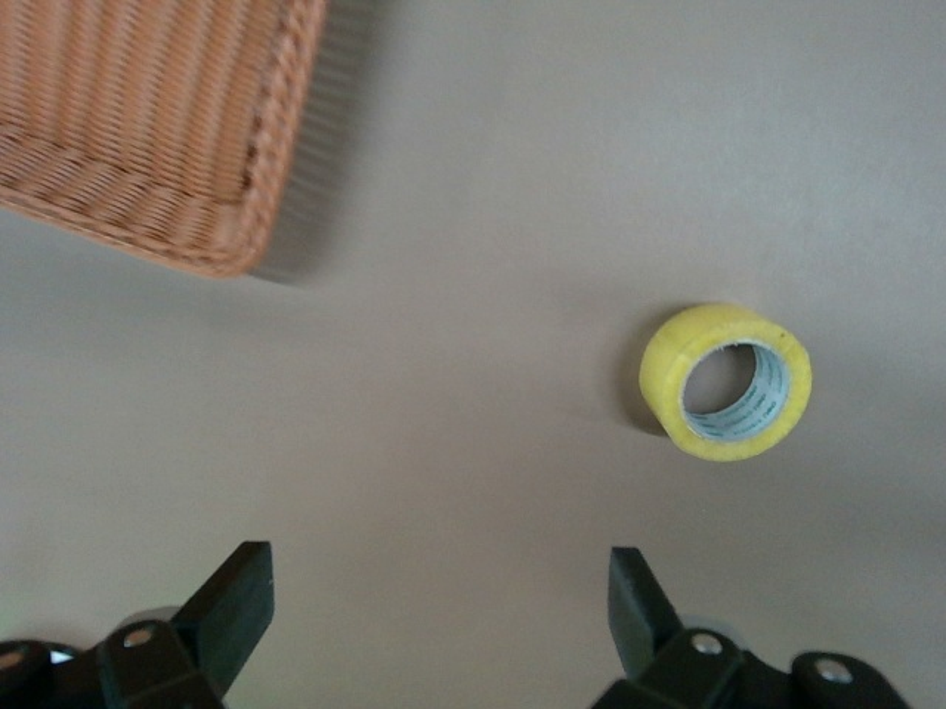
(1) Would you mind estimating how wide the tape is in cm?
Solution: 12.0 cm.
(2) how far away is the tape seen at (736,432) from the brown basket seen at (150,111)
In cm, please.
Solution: 47.4 cm.
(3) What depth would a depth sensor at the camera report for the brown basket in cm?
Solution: 38.1 cm.
